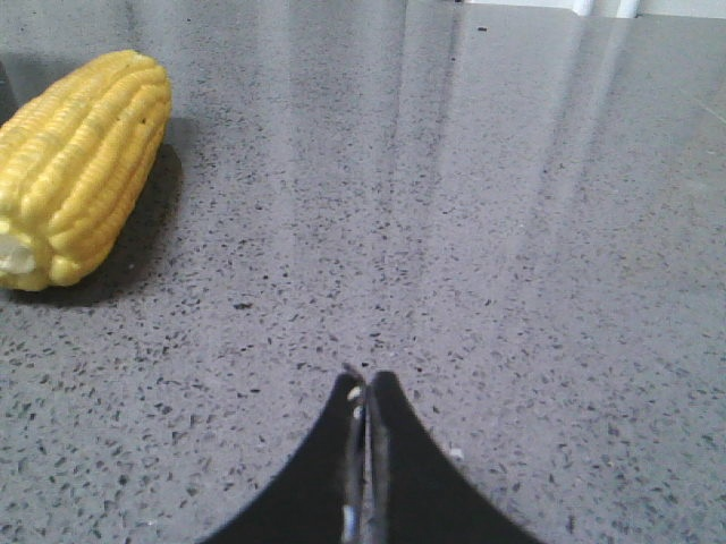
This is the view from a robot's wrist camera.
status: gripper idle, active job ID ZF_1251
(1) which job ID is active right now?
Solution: The active job ID is ZF_1251.
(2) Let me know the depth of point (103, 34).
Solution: 434 millimetres
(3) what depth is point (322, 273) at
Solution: 215 millimetres
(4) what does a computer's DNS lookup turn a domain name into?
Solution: An IP address
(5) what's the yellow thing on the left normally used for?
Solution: Corn is normally eaten as food, though this one could be a toy version for pretend play.
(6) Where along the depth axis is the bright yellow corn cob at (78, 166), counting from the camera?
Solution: 186 millimetres
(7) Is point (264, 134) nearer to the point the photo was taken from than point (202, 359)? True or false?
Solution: false
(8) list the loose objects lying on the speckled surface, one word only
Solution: Corn
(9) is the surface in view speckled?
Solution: Yes, the grey surface is covered in small speckles.
